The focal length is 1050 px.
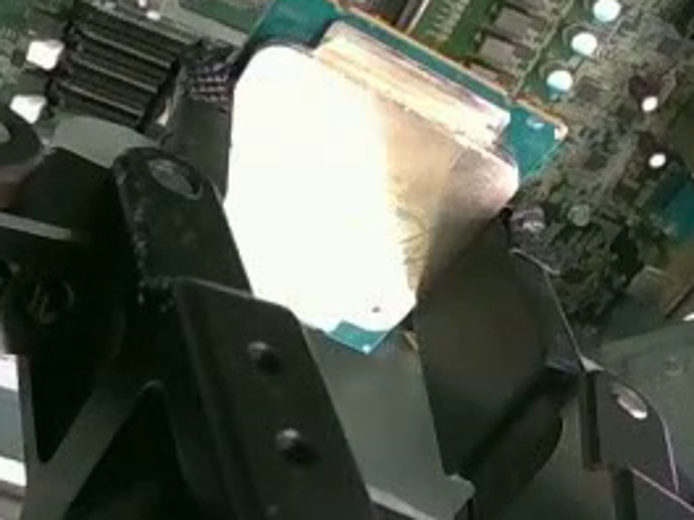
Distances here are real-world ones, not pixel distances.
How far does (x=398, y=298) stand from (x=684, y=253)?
0.231 m

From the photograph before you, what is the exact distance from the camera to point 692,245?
14.11 inches

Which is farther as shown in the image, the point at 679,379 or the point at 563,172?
the point at 563,172

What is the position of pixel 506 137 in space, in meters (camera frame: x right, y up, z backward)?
(0.022, 0.017, -0.146)

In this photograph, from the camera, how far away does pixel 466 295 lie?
0.481 ft

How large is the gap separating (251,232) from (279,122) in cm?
1.6

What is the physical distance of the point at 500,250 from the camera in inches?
5.69

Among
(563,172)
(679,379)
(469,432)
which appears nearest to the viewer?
(469,432)

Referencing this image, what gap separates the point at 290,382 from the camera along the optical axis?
0.281 ft

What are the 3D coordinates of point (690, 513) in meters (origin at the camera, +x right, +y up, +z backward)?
(0.032, -0.024, -0.100)

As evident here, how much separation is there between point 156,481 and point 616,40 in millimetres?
283

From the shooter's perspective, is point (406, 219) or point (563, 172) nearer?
point (406, 219)

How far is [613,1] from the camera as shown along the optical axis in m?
0.315

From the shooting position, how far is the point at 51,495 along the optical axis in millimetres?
99

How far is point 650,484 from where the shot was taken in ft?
0.338

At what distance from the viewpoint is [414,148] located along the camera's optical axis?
0.141 metres

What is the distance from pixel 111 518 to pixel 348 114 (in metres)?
0.077

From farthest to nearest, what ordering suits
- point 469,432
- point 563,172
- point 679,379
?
point 563,172, point 679,379, point 469,432

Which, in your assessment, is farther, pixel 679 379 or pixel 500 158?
pixel 679 379

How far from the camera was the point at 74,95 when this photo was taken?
1.089ft

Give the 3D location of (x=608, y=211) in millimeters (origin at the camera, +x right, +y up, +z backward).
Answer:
(90, 17, -370)

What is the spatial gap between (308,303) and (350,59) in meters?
0.037

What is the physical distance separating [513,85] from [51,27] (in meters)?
0.146
